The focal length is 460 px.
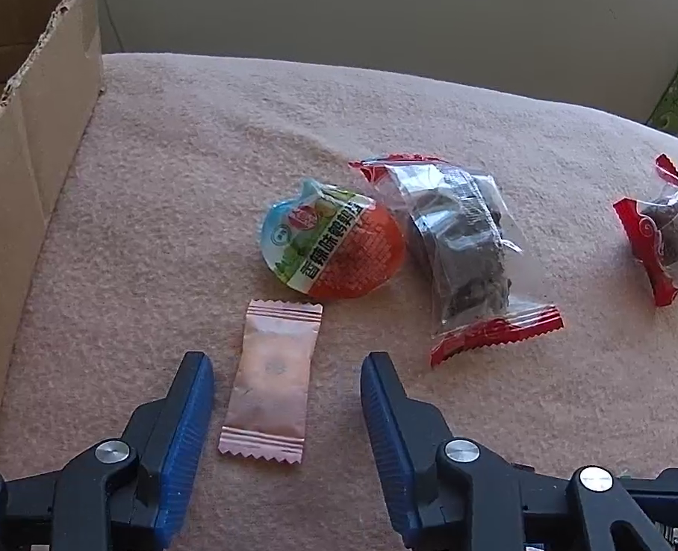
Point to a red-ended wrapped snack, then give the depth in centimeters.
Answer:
(661,229), 17.3 centimeters

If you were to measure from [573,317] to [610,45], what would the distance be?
782mm

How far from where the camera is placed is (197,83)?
0.19 m

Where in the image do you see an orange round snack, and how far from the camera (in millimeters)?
[333,248], 139 millimeters

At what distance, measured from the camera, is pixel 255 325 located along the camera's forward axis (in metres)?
0.13

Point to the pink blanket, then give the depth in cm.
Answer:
(222, 169), 16.7 cm

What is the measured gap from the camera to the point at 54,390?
0.11 metres

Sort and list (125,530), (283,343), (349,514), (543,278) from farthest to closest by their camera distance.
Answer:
(543,278) > (283,343) > (349,514) > (125,530)

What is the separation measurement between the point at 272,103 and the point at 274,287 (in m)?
0.10

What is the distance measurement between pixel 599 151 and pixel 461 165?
12.0cm

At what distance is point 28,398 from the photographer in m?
0.10

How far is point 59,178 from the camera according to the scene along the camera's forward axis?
0.14 metres

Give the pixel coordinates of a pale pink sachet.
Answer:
[273, 382]

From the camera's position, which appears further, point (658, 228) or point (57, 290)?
point (658, 228)

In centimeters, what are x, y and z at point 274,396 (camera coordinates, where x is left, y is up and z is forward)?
(1.7, -3.3, 12.0)

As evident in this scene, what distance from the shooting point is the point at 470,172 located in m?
0.20

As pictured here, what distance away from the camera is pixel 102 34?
0.52 metres

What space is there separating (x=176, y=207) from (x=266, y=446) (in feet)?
0.29

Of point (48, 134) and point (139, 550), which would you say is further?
point (48, 134)

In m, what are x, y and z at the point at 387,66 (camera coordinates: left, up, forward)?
(-0.081, 0.323, 0.659)

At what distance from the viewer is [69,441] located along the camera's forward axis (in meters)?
0.10
